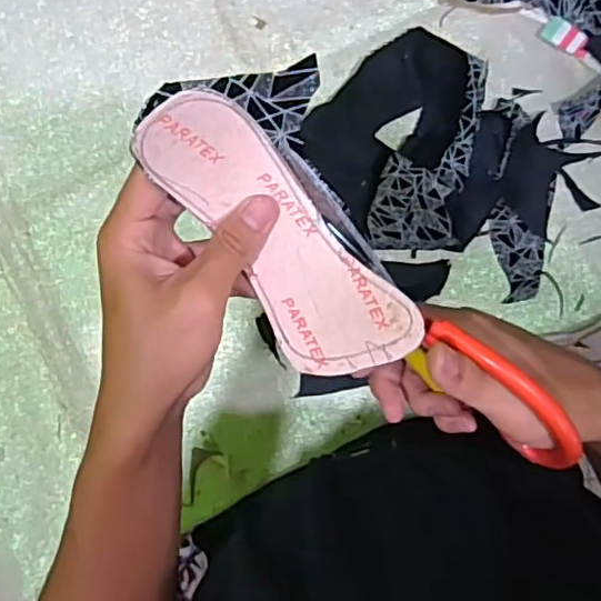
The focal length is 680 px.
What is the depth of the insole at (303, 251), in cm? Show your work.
Edge pixels: (170, 95), (375, 367)
Real size ≈ 15.5 cm
Size in pixels = √((375 − 170)² + (367 − 95)²) = 341 px
Distance from the camera = focal length × real size ÷ size in pixels = 680 × 15.5 ÷ 341 = 30.9 cm
